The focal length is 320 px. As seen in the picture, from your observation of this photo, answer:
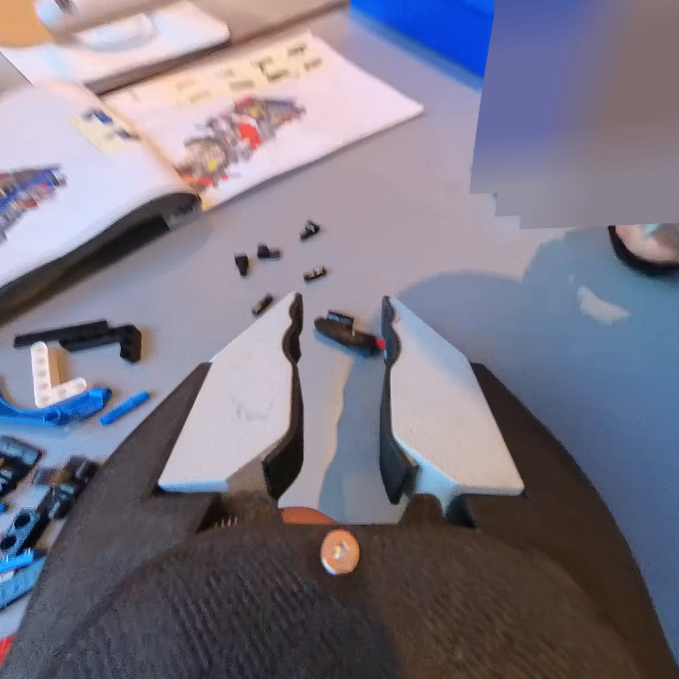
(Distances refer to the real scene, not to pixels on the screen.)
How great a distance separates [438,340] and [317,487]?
0.101m

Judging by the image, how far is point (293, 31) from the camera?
0.398 metres

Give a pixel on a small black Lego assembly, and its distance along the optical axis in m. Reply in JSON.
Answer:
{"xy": [346, 330], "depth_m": 0.191}

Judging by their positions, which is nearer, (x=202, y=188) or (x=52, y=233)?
(x=52, y=233)

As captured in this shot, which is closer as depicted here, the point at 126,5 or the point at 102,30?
the point at 126,5

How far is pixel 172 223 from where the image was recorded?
0.232 metres

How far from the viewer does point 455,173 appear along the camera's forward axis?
27.3 centimetres

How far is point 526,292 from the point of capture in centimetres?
21.6

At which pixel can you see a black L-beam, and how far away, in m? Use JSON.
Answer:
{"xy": [84, 338], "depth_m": 0.184}

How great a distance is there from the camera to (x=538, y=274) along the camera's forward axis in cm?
22.4

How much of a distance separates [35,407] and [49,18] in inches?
11.57

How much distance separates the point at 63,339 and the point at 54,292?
4.6 cm

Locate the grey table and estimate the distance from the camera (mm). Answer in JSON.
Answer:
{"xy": [437, 243], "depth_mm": 235}

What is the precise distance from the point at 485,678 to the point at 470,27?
49.1 centimetres

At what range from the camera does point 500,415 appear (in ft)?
0.255

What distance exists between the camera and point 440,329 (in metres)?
0.201

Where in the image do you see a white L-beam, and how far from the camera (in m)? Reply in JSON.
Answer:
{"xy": [49, 380], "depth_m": 0.172}

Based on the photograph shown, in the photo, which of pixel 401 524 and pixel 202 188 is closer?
pixel 401 524

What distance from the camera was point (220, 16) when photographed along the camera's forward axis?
16.17 inches

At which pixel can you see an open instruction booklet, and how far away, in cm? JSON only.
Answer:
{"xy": [168, 131], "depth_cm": 28.1}

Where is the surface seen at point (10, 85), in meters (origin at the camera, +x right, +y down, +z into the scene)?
(-0.328, -0.254, 0.317)

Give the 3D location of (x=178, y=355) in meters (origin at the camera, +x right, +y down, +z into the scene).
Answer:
(-0.093, 0.009, 0.189)
